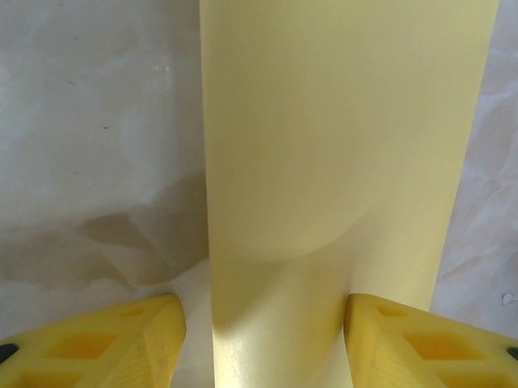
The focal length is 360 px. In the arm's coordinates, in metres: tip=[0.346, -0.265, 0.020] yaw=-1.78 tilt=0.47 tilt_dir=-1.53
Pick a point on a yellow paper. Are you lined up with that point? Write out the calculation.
Yellow paper: at (343, 60)
Going straight down, the gripper lands at: (260, 310)
Gap right in the picture: about 0.022 m
Gap up in the picture: about 0.061 m
Picture right, in the arm's axes = (cos(yaw), sin(yaw)) = (cos(-1.78), sin(-1.78)) = (-0.208, -0.978)
Picture up, in the arm's axes = (-sin(yaw), cos(yaw)) = (0.978, -0.208)
Move = gap right * picture right + gap up * picture up = 0.022 * (-0.208, -0.978) + 0.061 * (0.978, -0.208) = (0.055, -0.034) m
Target = tip + move = (0.346, -0.265) + (0.055, -0.034) = (0.401, -0.299) m
Length of the move = sqrt(0.055^2 + (-0.034)^2) = 0.065 m
Lined up (within 0.02 m)? 0.065 >= 0.02, so no
